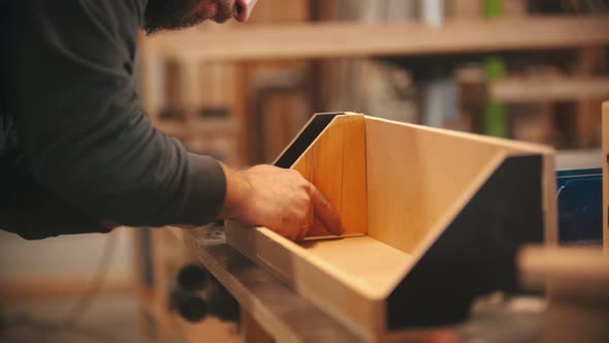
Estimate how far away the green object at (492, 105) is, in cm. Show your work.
Opposite edges: (494, 56), (495, 136)
Physical size ≈ 31.0 cm
Size in the image = √((495 − 494)² + (136 − 56)²) = 80 px
Focal length ≈ 1320 px
Distance from the camera = focal length × physical size / size in the image = 1320 × 31.0 / 80 = 511.5 cm
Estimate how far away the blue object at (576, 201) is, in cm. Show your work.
Opposite edges: (579, 168), (579, 244)
Physical size ≈ 12.2 cm
Size in the image = 244 − 168 = 76 px
Distance from the camera = focal length × physical size / size in the image = 1320 × 12.2 / 76 = 211.9 cm
